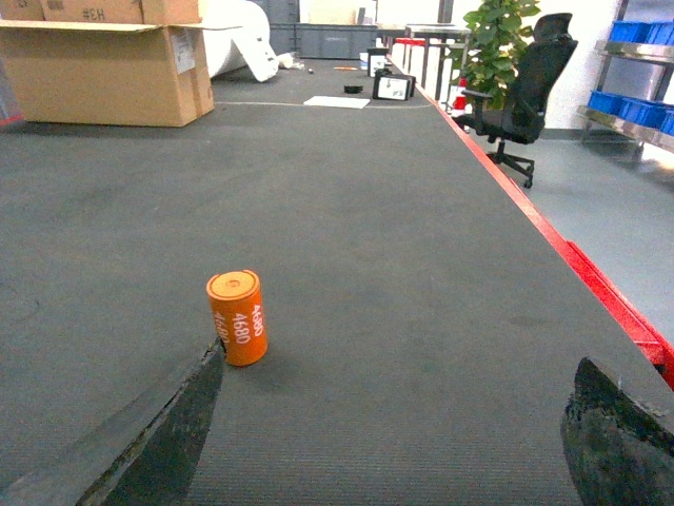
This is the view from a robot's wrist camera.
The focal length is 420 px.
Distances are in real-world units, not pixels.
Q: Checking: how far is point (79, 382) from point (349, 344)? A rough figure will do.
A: Somewhere around 25 cm.
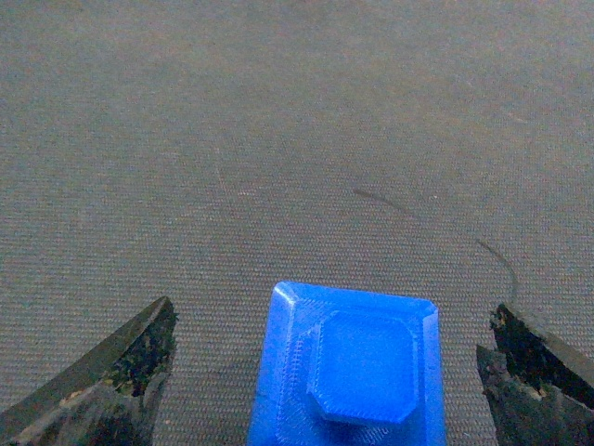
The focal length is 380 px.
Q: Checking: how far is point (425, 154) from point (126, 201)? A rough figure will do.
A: Somewhere around 18 cm.
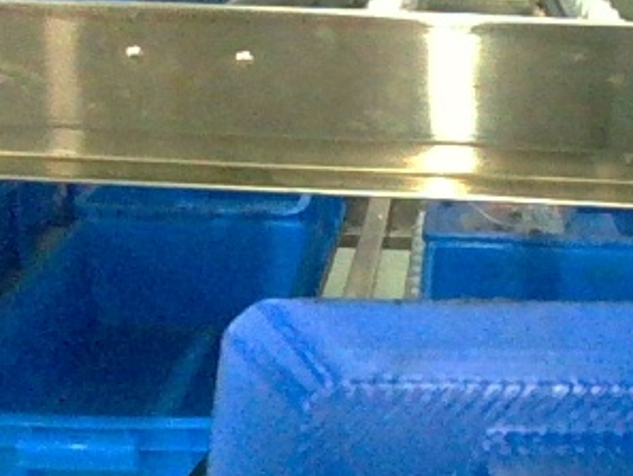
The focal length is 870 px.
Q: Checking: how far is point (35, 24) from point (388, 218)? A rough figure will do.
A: Somewhere around 103 cm.
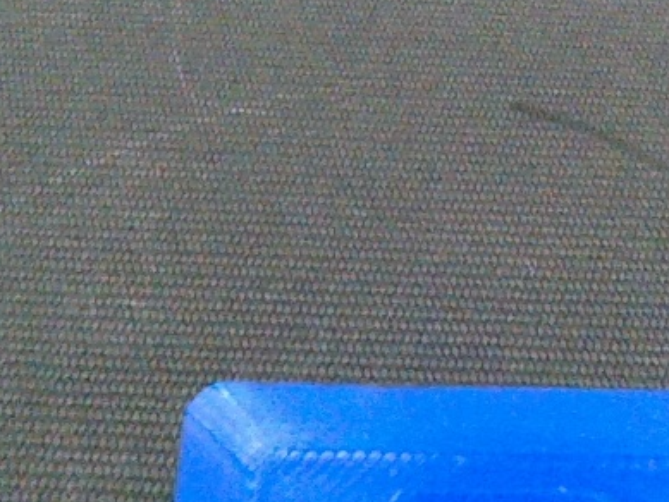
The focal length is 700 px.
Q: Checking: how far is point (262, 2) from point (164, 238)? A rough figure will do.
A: Somewhere around 7 cm.
